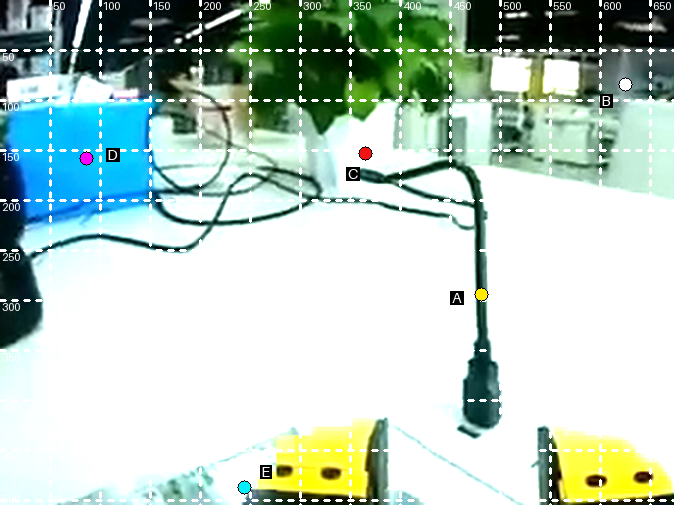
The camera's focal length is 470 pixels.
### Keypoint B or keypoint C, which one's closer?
Pretty sure it's keypoint C.

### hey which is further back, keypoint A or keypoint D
I think keypoint D.

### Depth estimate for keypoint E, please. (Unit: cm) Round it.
19 centimeters from the camera.

